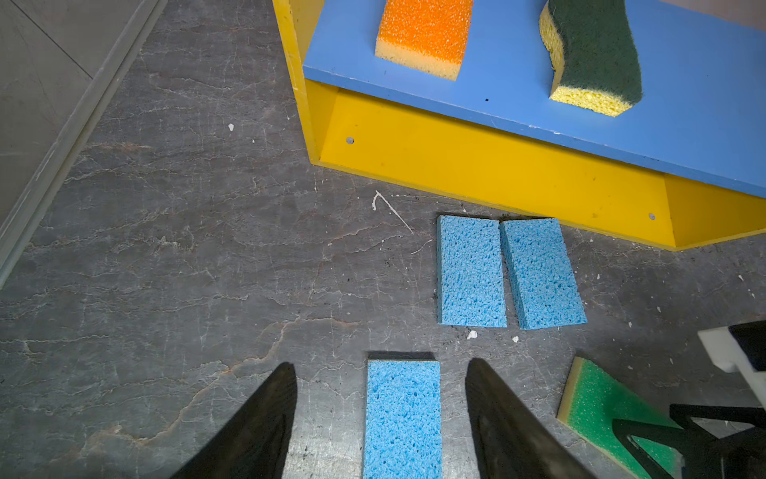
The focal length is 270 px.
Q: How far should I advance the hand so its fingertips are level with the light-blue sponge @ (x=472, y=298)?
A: ~17.5 cm.
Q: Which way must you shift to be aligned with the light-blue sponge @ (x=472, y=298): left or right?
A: Right.
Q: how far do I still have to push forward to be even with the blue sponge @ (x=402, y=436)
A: ~8.4 cm.
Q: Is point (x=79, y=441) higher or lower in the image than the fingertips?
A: Lower.
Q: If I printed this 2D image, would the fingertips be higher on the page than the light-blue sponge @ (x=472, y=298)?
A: No.
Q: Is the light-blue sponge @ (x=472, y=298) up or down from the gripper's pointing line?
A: Down.
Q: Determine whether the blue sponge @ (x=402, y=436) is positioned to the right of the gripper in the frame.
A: Yes.
